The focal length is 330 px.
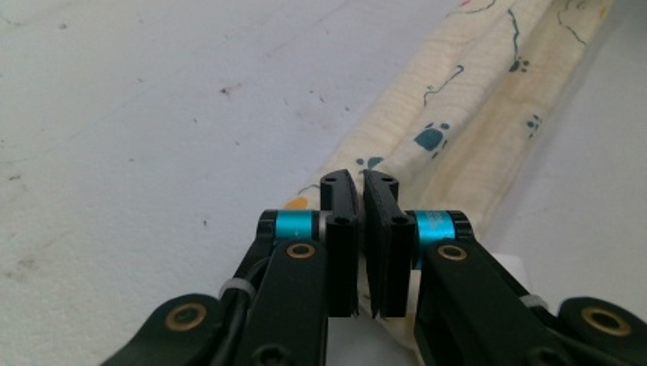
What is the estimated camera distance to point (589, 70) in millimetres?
203

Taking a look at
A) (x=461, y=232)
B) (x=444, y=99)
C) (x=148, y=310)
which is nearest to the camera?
(x=461, y=232)

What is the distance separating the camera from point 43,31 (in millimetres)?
243

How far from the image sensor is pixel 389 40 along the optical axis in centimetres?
22.6

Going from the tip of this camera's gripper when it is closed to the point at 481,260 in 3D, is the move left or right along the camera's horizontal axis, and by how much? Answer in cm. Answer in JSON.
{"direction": "right", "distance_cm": 2.3}

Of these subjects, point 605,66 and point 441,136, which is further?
point 605,66

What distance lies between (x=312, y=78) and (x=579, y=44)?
16.9 cm

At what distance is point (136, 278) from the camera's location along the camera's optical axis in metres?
0.136

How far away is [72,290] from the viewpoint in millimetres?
134

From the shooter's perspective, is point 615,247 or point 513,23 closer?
point 615,247

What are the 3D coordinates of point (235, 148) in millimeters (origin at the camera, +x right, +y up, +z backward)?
(-46, 18, -174)

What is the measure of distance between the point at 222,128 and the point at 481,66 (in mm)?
143

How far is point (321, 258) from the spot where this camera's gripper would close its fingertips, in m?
0.047

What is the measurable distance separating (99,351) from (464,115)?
0.579ft

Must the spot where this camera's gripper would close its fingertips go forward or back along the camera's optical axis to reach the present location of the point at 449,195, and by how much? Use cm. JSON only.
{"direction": "forward", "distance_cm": 3.5}

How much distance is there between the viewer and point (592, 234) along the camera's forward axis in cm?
14.3

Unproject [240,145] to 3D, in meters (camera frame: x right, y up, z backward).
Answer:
(-0.044, 0.020, -0.176)

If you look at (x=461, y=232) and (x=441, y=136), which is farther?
(x=441, y=136)

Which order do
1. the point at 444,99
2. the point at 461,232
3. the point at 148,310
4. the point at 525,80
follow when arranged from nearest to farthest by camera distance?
the point at 461,232
the point at 148,310
the point at 444,99
the point at 525,80

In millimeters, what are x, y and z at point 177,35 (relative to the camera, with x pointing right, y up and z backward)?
(-104, 105, -235)

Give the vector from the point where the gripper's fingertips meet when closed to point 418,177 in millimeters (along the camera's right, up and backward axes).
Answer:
(29, 10, -21)

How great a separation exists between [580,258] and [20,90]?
0.318m

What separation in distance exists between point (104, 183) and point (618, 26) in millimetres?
338

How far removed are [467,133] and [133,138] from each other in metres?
0.179

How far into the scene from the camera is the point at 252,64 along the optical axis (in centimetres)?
21.4

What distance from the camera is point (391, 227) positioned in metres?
0.077

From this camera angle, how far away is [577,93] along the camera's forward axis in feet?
0.629
